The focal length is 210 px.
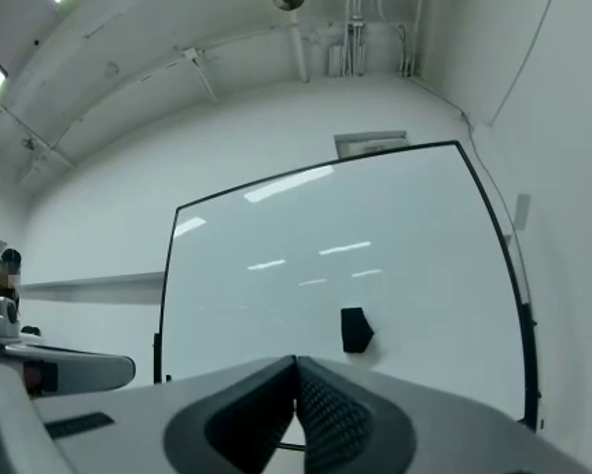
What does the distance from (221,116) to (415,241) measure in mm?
1668

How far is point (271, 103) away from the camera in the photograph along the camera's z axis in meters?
1.47

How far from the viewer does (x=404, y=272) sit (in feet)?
1.65

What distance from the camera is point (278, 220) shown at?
2.282 feet

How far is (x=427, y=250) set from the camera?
0.50 m

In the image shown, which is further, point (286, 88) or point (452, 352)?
point (286, 88)

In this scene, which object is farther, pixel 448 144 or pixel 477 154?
pixel 477 154

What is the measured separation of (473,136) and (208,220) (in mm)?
1644

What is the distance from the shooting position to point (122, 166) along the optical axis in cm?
151.2

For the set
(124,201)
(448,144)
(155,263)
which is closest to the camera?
(448,144)

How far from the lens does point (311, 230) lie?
2.107 feet

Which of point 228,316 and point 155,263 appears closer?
point 228,316

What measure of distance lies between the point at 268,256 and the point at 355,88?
1563 mm

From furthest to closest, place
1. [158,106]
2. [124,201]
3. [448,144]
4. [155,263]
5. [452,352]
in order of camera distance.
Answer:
1. [158,106]
2. [124,201]
3. [155,263]
4. [448,144]
5. [452,352]

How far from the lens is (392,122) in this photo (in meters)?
1.21

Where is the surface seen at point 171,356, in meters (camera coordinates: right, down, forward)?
(-0.468, 0.437, 0.631)

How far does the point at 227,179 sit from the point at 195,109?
1082 mm

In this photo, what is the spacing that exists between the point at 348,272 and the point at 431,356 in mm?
307

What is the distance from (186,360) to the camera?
0.61 m

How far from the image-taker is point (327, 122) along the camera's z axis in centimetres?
127.1

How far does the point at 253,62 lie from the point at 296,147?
1000mm

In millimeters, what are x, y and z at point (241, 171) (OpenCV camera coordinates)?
(-324, -393, 1188)

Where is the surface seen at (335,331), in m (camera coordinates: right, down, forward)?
(0.104, 0.246, 0.501)
